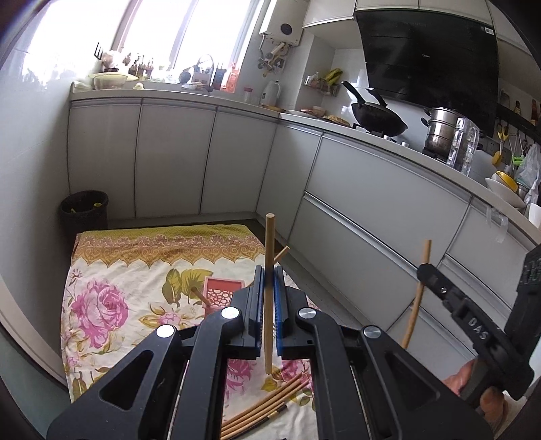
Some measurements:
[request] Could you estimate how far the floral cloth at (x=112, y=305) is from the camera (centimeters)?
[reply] 32.4
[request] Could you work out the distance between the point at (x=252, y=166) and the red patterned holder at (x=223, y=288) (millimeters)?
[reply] 998
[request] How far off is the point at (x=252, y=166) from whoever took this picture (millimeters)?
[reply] 1263
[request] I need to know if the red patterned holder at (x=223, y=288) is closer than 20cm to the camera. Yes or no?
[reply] No.
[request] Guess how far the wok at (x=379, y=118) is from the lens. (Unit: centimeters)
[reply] 84.0
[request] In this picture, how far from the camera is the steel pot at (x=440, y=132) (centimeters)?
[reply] 61.8
